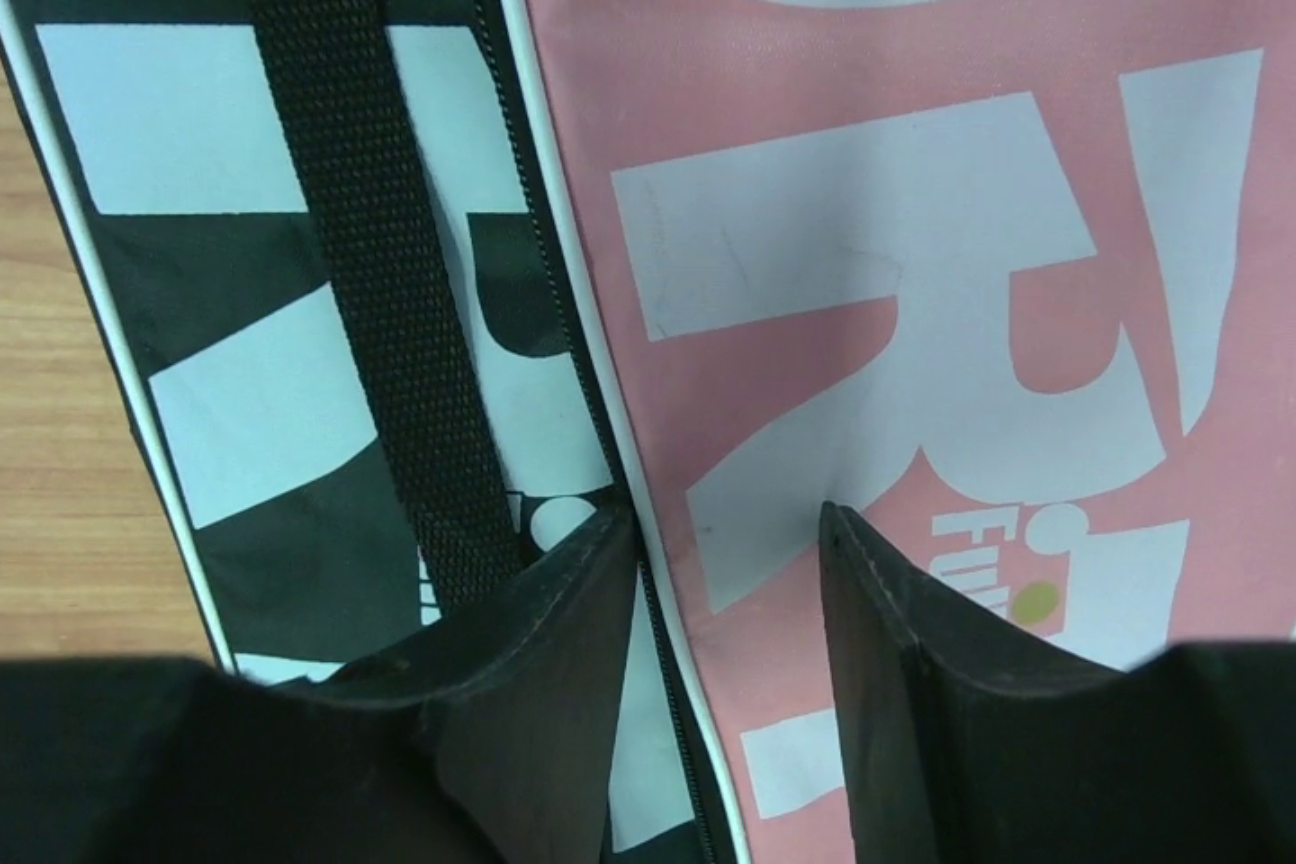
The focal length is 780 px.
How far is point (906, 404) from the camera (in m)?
0.148
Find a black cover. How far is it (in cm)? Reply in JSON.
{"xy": [211, 396], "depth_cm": 13.7}
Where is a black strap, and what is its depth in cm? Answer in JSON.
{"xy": [382, 288], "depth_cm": 12.7}
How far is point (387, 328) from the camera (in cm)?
13.0
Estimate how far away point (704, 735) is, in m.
0.165
